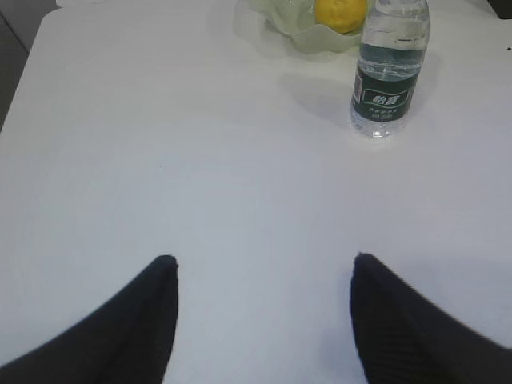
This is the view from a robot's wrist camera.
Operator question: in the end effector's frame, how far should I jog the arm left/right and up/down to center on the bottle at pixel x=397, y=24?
Shift 110 mm right and 75 mm up.
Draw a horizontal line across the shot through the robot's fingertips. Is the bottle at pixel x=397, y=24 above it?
Yes.
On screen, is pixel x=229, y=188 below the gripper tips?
No.
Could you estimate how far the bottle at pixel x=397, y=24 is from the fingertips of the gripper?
Estimated at 279 mm.
